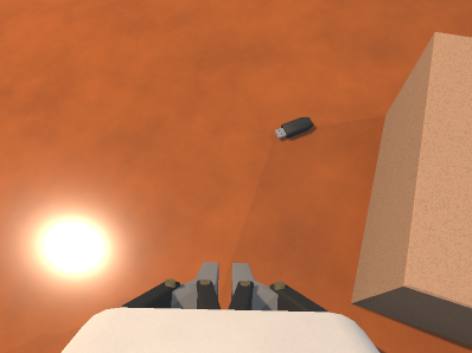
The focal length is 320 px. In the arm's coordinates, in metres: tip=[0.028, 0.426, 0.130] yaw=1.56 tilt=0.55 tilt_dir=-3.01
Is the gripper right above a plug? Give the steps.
Plug: pixel (294, 127)
Spot straight below the gripper: (231, 291)
Offset right in the picture: about 0.051 m
Offset up in the picture: about 0.128 m
Picture right, in the arm's axes = (cos(yaw), sin(yaw)) = (cos(1.56), sin(1.56)) = (0.011, 1.000)
Picture up, in the arm's axes = (-sin(yaw), cos(yaw)) = (-1.000, 0.011)
Move = offset right * picture right + offset up * picture up = 0.051 * (0.011, 1.000) + 0.128 * (-1.000, 0.011) = (-0.127, 0.052) m
New position = tip + move = (0.028, 0.426) + (-0.127, 0.052) = (-0.099, 0.478) m
Length of the move = sqrt((-0.127)^2 + 0.052^2) = 0.137 m
Lined up (within 0.02 m)? 0.137 >= 0.02, so no
